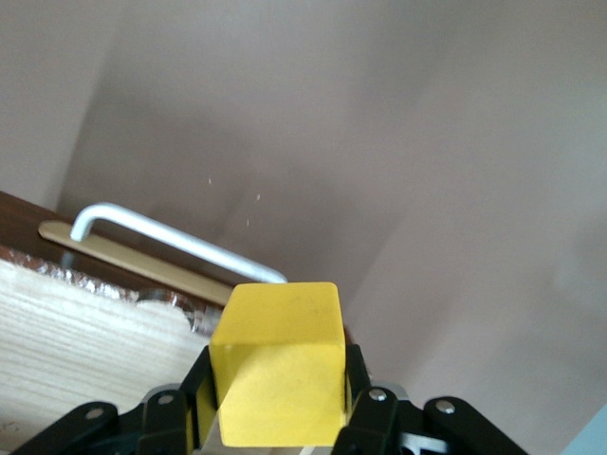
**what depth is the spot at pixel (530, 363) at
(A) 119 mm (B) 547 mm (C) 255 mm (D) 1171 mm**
B

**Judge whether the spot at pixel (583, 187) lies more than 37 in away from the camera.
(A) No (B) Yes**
A

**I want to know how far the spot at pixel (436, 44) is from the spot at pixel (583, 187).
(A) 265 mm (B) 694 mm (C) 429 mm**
A

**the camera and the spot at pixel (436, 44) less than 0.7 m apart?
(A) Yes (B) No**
A

